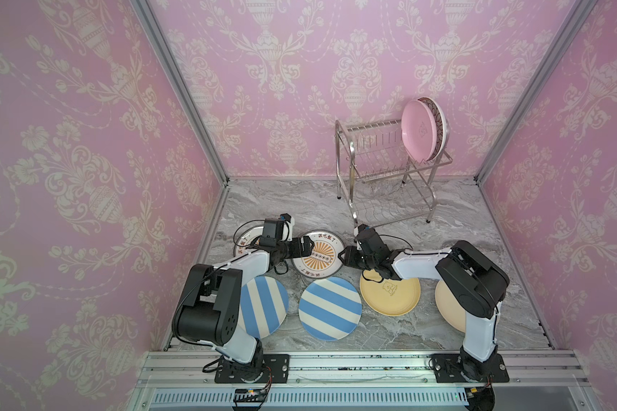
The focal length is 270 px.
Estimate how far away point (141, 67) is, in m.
0.76
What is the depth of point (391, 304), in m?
0.87
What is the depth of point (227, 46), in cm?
83.6
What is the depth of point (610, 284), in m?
0.68
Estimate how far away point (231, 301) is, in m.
0.48
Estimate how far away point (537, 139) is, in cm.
93.4
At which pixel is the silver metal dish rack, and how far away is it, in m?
(384, 186), 1.211 m
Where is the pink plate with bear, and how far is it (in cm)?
(413, 122), 90.5 cm
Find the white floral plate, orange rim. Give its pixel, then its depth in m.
(441, 121), 0.767 m
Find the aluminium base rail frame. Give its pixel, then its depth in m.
(315, 382), 0.736 m
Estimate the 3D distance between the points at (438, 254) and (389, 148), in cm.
47.9
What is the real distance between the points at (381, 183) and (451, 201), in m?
0.31
